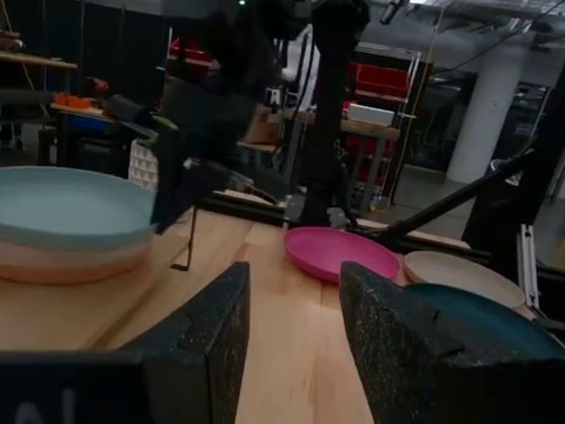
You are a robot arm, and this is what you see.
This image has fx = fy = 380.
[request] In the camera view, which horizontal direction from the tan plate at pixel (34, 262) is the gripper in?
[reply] right
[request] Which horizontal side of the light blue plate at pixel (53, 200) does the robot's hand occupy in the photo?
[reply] right
